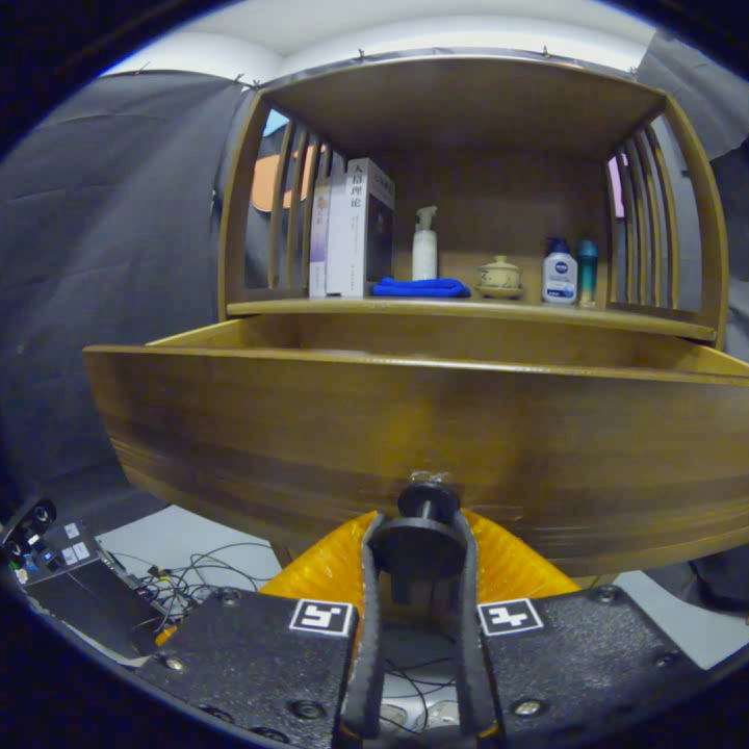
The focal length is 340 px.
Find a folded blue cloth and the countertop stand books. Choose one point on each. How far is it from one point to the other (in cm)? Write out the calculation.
Folded blue cloth: pixel (420, 287), depth ≈ 49.1 cm
Countertop stand books: pixel (353, 229), depth ≈ 46.0 cm
Gap across the image ≈ 14.8 cm
Depth gap = 49.1 - 46.0 = 3.1 cm
Total distance = √(gap across the image² + depth gap²) = √(14.8² + 3.1²) = 15.1 cm
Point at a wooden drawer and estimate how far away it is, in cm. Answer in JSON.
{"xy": [467, 437], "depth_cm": 12.9}
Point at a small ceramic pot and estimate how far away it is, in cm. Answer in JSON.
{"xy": [498, 277], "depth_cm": 52.1}
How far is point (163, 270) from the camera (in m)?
0.804
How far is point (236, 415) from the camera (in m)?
0.139
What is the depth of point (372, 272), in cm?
51.5
